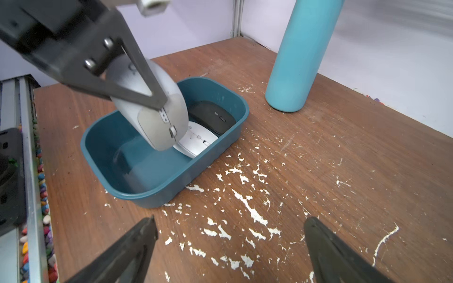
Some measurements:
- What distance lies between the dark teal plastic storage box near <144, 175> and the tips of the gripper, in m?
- 0.21 metres.
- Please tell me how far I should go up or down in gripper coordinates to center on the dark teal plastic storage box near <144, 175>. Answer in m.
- Down 0.07 metres.
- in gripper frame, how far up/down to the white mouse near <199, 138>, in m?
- Down 0.03 metres.
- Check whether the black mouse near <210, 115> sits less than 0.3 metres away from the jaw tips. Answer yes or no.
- Yes.
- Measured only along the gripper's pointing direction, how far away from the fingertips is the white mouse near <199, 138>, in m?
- 0.18 metres.
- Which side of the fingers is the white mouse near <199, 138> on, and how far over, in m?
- Left 0.05 metres.
